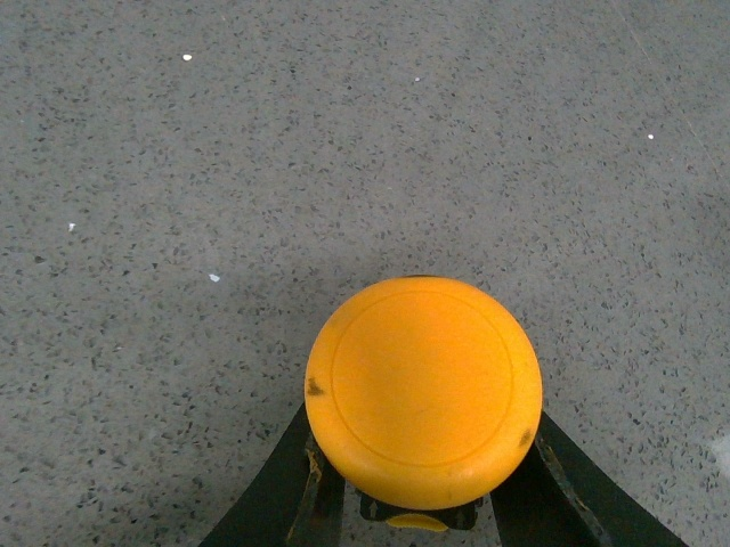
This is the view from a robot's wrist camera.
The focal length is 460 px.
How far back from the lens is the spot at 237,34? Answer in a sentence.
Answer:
The camera sees the spot at 237,34 at a depth of 22.1 cm.
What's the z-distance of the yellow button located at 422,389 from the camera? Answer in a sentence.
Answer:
The estimated depth of the yellow button located at 422,389 from the camera is 6.9 cm.
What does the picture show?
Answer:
A round, smooth orange object sits between dark gripper fingers above a speckled grey surface.
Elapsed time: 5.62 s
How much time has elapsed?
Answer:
The elapsed time is 5.62 s.
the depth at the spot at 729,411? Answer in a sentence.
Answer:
The spot at 729,411 sits 18.8 cm from the camera.
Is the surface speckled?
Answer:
Yes, it's speckled.
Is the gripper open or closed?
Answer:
The gripper looks partly open, with its fingers around a rounded orange object.
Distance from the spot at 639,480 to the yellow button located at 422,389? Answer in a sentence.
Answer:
From the yellow button located at 422,389 to the spot at 639,480 it is 14.9 cm.
